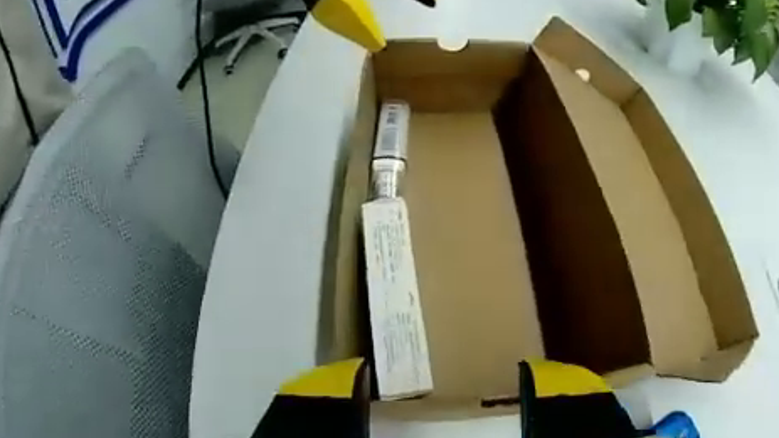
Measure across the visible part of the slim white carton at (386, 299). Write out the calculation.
Physical span: about 2.7 cm
Endpoints: (368, 302), (418, 294)
Span in the image = sqrt((418 - 368)^2 + (302 - 294)^2) = 51 px
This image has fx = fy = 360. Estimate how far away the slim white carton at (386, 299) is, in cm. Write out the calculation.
Distance from the camera = focal length * physical span / span in the image = 360 * 2.7 / 51 = 19.1 cm
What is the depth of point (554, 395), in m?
0.077
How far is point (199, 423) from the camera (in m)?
0.174
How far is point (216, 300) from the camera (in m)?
0.233
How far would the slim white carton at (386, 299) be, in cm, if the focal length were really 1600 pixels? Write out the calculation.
Distance from the camera = focal length * physical span / span in the image = 1600 * 2.7 / 51 = 84.7 cm
